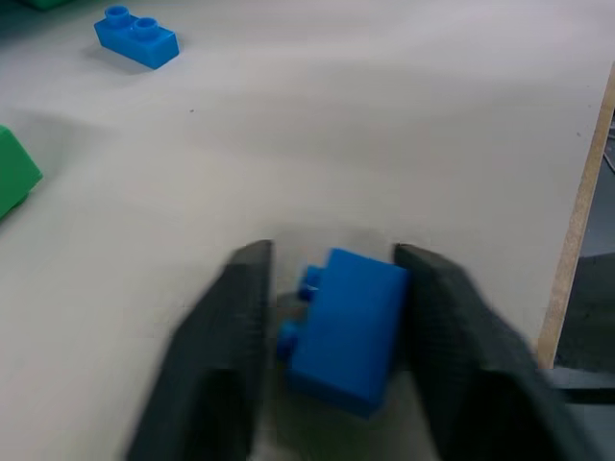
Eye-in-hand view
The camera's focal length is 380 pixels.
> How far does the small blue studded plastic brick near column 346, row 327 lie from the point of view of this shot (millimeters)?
approximately 84 mm
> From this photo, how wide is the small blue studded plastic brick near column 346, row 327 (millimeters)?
approximately 21 mm
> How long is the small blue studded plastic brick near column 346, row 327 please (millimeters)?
approximately 34 mm
